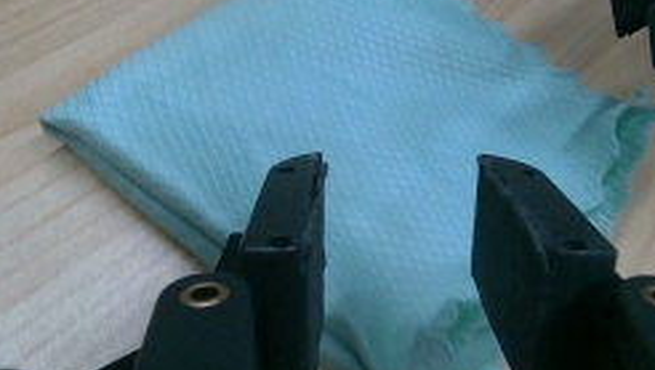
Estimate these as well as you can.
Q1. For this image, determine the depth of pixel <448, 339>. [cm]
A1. Roughly 13.5 centimeters.

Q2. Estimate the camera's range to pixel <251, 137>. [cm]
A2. It's roughly 15.7 centimeters from the lens.

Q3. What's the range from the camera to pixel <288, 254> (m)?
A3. Roughly 0.074 meters from the viewpoint.

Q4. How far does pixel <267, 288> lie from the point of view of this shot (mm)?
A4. It's roughly 74 millimeters from the lens.

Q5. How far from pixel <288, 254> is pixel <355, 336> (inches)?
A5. roughly 2.5 inches

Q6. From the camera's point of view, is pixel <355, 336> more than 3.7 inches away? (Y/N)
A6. Y.

